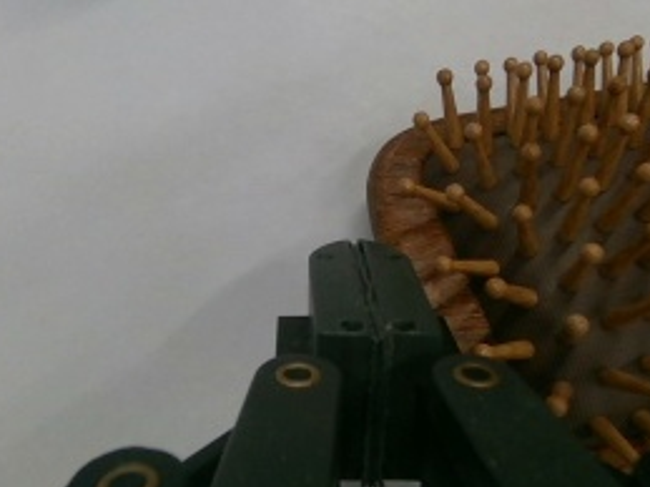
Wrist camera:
Checking: how far is the surface at (382, 468) from my camera right now? No need to be exact.
=> 7 cm
What's the depth to the surface at (38, 397)? No need to be exact.
=> 10 cm
Depth estimate for the surface at (327, 134), please. No need to be exact.
=> 14 cm
The surface at (555, 134) vs the surface at (287, 99): is the first one nearer the camera? Answer yes or no.
=> yes
